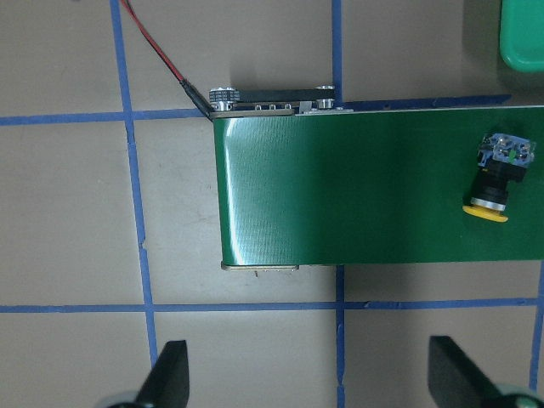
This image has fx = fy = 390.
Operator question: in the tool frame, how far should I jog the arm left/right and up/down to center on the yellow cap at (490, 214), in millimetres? right 186 mm, up 25 mm
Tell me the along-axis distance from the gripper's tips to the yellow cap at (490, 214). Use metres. 0.211 m
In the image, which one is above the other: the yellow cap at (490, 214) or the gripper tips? the yellow cap at (490, 214)
